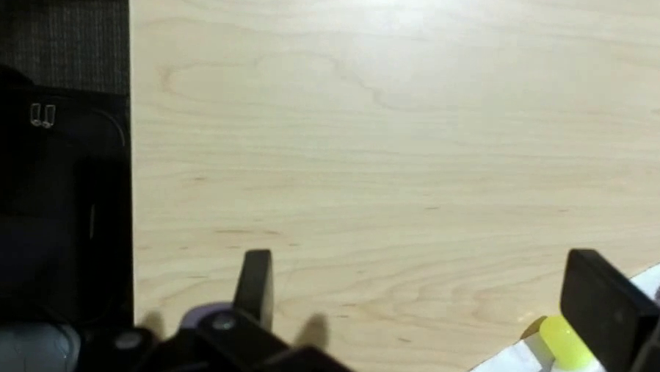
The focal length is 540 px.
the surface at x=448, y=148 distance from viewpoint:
32 cm
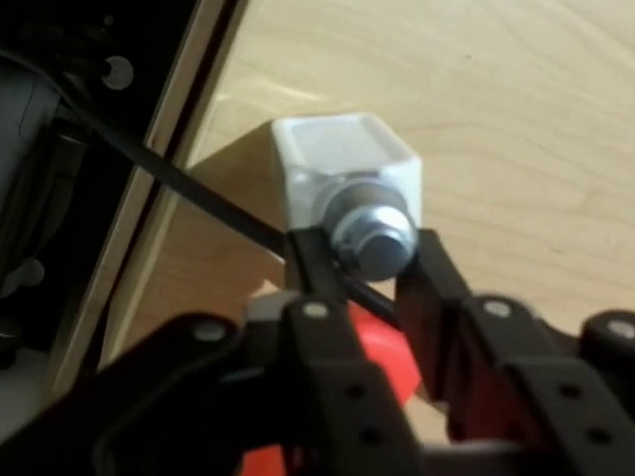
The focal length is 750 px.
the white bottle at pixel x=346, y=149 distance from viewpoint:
19 cm
